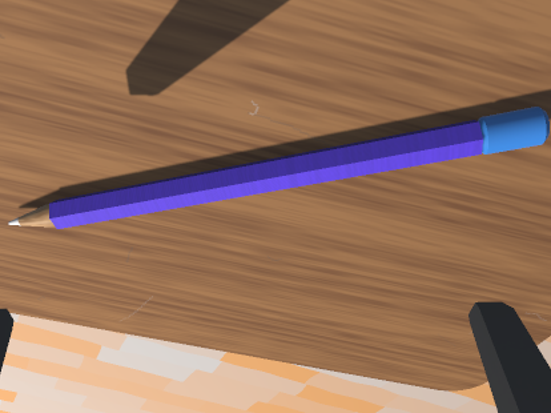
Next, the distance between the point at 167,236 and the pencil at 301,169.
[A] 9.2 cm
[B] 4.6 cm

B

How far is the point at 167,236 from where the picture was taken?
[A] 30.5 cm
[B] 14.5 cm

B

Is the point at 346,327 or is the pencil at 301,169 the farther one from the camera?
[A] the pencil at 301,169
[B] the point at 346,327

B

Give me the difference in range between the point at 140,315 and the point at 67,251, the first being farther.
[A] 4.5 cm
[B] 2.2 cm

B

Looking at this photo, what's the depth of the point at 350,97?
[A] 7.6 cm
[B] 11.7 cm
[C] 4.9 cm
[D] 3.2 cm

B

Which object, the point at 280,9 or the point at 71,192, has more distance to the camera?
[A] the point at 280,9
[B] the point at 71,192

B

